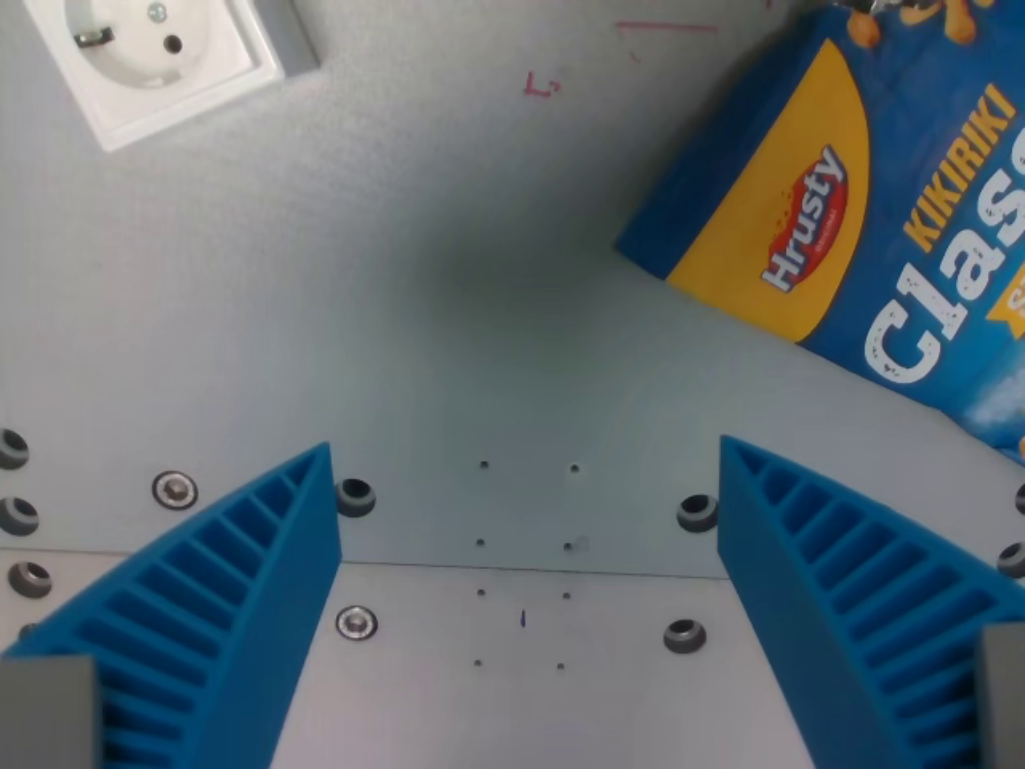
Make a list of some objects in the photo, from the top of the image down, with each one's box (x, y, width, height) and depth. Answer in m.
white power socket: [24, 0, 293, 151]; 0.293 m
blue snack bag: [618, 0, 407, 463]; 0.311 m

